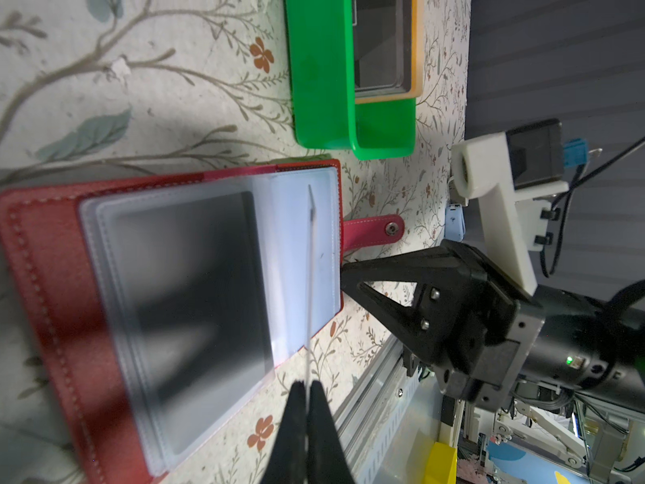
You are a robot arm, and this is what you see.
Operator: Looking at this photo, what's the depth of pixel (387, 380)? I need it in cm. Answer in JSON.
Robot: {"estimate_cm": 31.4}
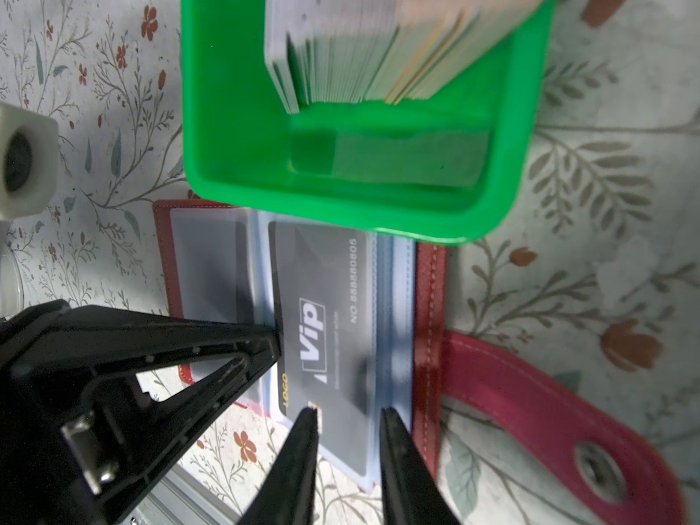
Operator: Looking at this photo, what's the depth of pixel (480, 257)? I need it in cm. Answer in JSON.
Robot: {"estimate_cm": 9.2}
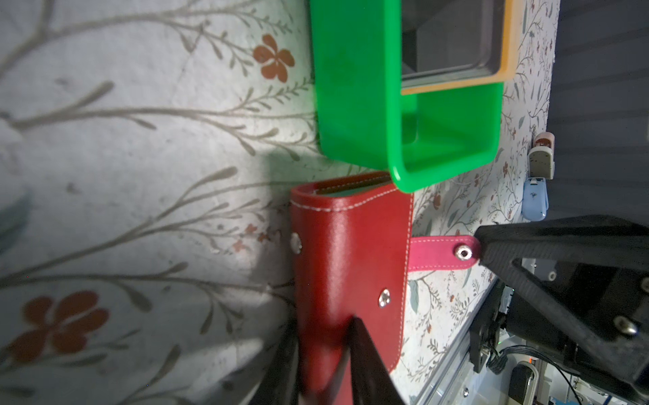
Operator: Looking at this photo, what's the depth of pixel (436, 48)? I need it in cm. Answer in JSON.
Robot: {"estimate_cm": 7.5}
